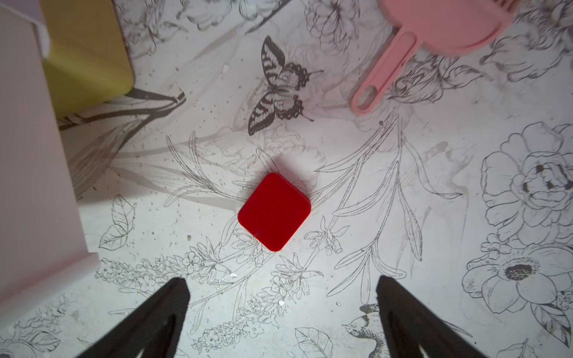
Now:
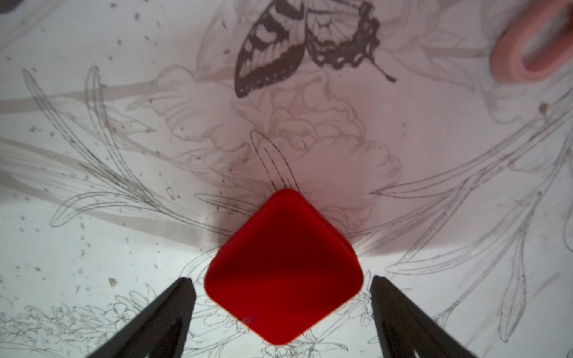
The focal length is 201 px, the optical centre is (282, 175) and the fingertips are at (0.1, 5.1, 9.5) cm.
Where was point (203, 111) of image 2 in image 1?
[235, 143]
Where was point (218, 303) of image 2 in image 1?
[244, 227]
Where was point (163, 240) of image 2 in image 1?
[216, 208]
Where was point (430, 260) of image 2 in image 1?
[354, 205]
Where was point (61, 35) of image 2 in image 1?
[183, 121]
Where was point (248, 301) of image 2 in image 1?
[257, 223]
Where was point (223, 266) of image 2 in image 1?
[246, 206]
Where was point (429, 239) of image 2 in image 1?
[350, 193]
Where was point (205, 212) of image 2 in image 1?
[237, 190]
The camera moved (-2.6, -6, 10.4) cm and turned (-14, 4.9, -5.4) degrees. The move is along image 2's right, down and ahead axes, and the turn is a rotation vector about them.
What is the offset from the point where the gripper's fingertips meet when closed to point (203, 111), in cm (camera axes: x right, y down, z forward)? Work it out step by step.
Match in image 1: (235, 143)
Lens distortion: small
With the camera's turn undone = (235, 143) rotated by (14, -4.9, 5.4) degrees = (218, 82)
Disparity in y = 82 - 111 = -29 px
Pixels from centre = 82 - 175 = -93 px
Depth = (focal length * move down - pixels from centre * move ahead) / disparity = (201 * (-6) - (-93) * 10.4) / (-29) = (-1206 - (-967.2)) / (-29) = -238.8 / (-29) = 8.2 cm
Right of the camera ~ -3.2 cm
Down from the camera ~ -2.4 cm
From the fingertips = (right, down, depth) - fingertips = (-3.2, -2.4, 8.2) - (0.1, 5.1, 9.5) = (-3.3, -7.5, -1.3) cm
Between the fingers? no
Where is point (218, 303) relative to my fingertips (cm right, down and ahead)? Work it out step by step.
Match in image 1: (244, 227)
Lens distortion: small
With the camera's turn undone = (244, 227) rotated by (14, -4.9, 5.4) degrees = (225, 173)
Disparity in y = 173 - 303 = -130 px
Pixels from centre = 173 - 175 = -2 px
Depth = (focal length * move down - pixels from centre * move ahead) / disparity = (201 * (-6) - (-2) * 10.4) / (-130) = (-1206 - (-20.8)) / (-130) = -1185.2 / (-130) = 9.1 cm
Right of the camera ~ -2.9 cm
Down from the camera ~ 5.4 cm
From the fingertips = (right, down, depth) - fingertips = (-2.9, 5.4, 9.1) - (0.1, 5.1, 9.5) = (-3.0, 0.3, -0.4) cm
Between the fingers? maybe
